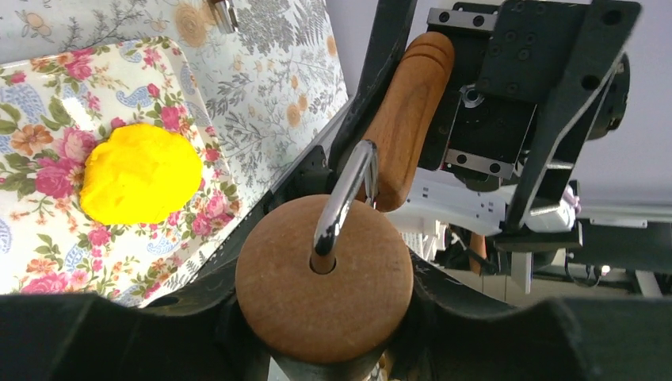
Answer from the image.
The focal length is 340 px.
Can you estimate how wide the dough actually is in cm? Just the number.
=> 11.4
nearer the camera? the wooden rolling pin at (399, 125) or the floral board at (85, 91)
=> wooden rolling pin
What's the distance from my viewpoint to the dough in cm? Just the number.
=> 32.0
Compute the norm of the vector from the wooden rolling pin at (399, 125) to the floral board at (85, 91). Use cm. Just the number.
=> 27.2
